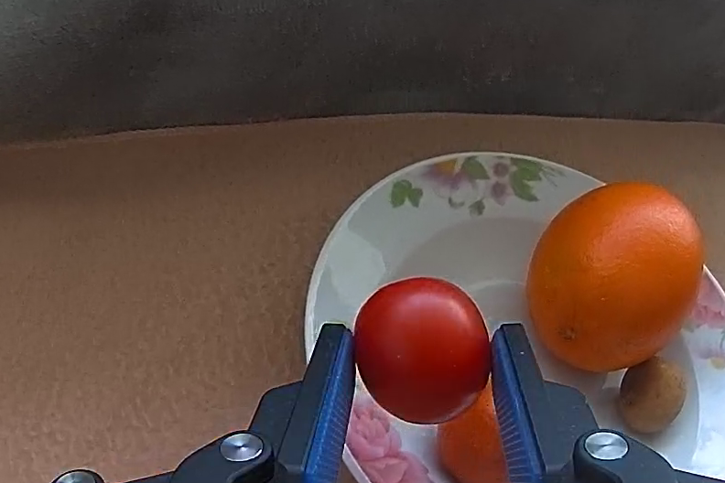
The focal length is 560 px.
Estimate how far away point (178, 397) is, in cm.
15.8
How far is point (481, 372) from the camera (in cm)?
11.3
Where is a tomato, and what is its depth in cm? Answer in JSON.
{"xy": [421, 349], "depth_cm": 11.0}
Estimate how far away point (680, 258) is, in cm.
18.2
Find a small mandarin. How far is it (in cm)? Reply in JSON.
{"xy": [471, 444], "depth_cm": 14.8}
